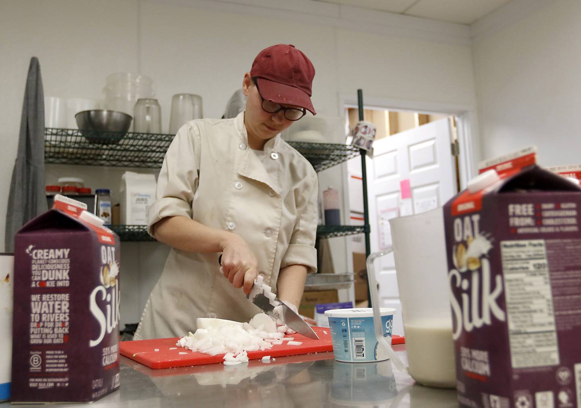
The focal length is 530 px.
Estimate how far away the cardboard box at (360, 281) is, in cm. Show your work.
Edge pixels: (358, 252), (361, 302)
True size ≈ 35.0 cm
Size in pixels = √((361 − 358)² + (302 − 252)²) = 50 px
Depth = focal length × true size ÷ size in pixels = 530 × 35.0 ÷ 50 = 371.0 cm
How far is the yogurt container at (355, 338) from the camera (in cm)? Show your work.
Edge pixels: (325, 313), (394, 313)
True size ≈ 10.5 cm
Size in pixels = 394 − 325 = 69 px
Depth = focal length × true size ÷ size in pixels = 530 × 10.5 ÷ 69 = 80.7 cm
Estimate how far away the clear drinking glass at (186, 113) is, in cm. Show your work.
Edge pixels: (175, 93), (175, 133)
True size ≈ 18.4 cm
Size in pixels = 133 − 93 = 40 px
Depth = focal length × true size ÷ size in pixels = 530 × 18.4 ÷ 40 = 243.8 cm
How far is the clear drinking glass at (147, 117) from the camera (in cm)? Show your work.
Edge pixels: (147, 97), (147, 133)
True size ≈ 15.8 cm
Size in pixels = 133 − 97 = 36 px
Depth = focal length × true size ÷ size in pixels = 530 × 15.8 ÷ 36 = 232.6 cm
